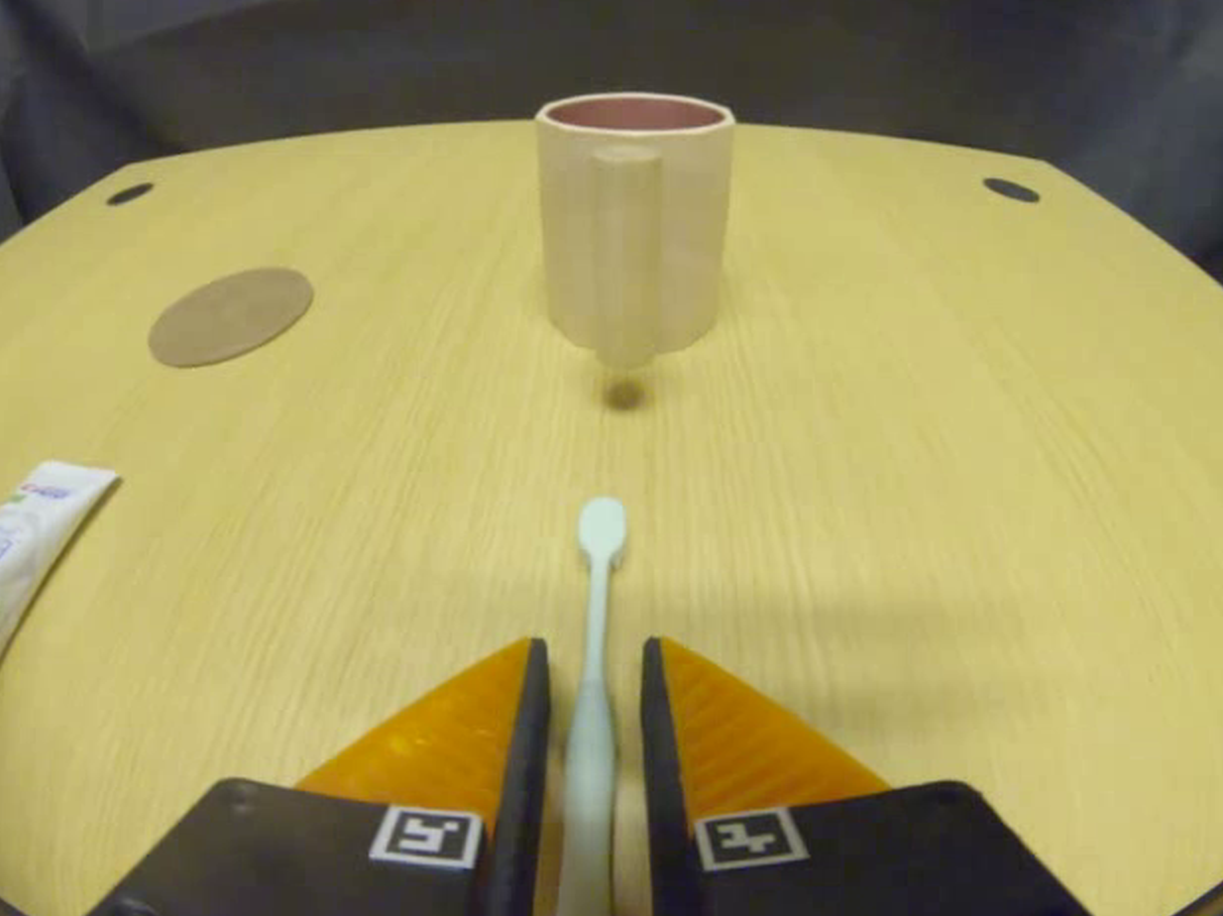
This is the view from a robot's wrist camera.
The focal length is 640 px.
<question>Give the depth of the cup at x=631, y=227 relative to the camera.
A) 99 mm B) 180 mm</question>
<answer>B</answer>
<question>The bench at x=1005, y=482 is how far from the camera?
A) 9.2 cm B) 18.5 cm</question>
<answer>B</answer>
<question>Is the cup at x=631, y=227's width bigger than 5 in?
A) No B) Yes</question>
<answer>A</answer>
